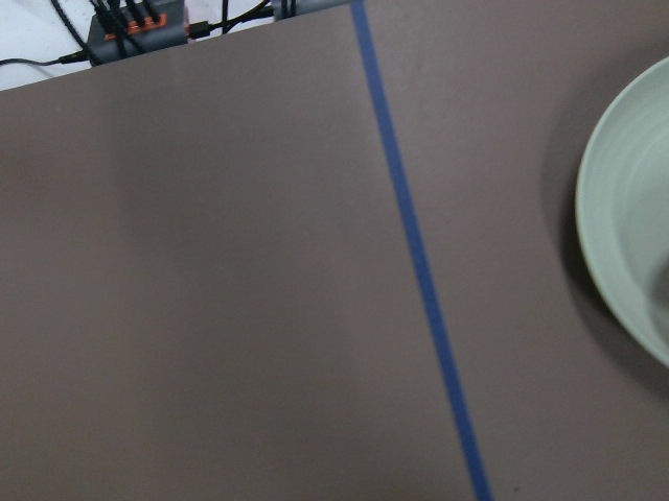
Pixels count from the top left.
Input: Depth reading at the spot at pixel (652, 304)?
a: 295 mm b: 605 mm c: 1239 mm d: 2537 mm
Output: a
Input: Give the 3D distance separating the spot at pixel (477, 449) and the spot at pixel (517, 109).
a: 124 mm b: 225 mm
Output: b
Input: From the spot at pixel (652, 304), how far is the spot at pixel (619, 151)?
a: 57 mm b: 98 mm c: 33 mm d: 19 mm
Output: b
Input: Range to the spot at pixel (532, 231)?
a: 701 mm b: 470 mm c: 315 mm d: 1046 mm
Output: c
